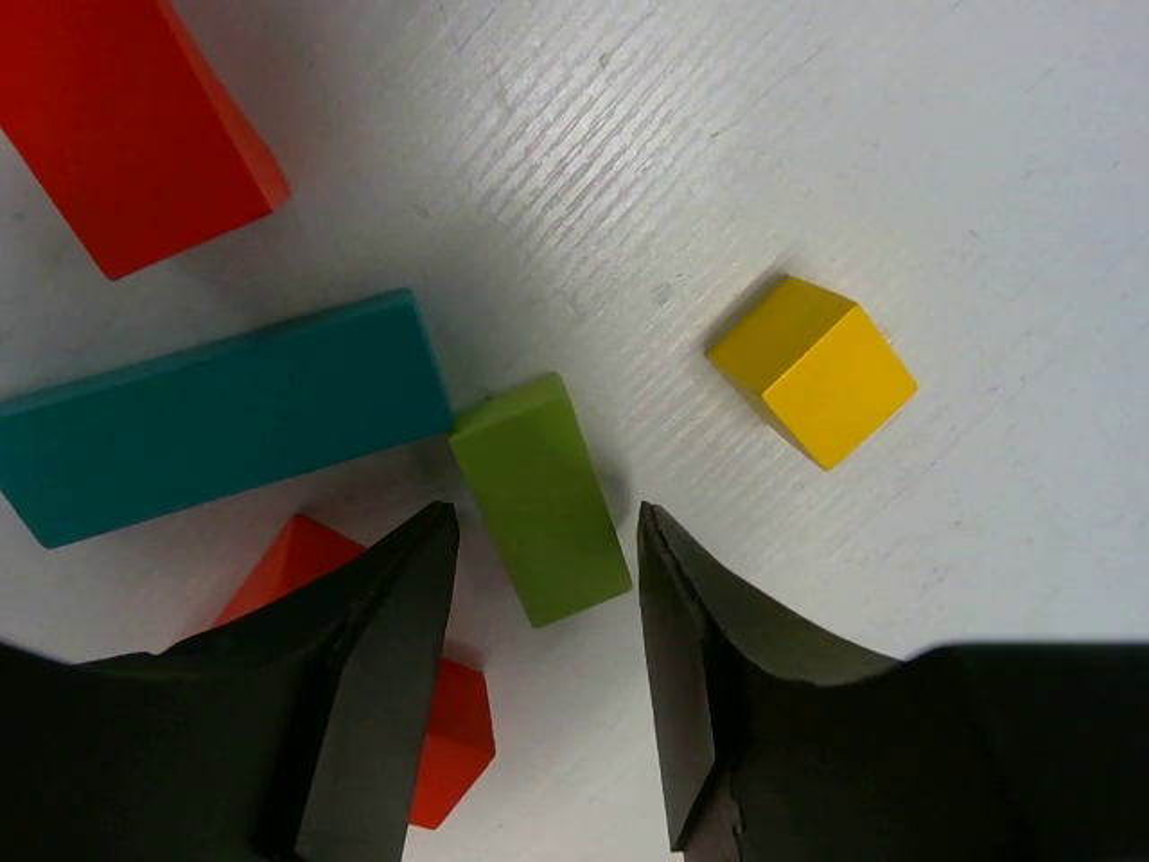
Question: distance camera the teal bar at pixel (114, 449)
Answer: 118 millimeters

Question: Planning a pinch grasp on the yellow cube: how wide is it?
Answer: 34 millimeters

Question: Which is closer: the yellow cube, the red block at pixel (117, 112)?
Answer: the red block

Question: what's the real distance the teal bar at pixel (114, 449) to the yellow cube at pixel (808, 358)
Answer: 122 millimeters

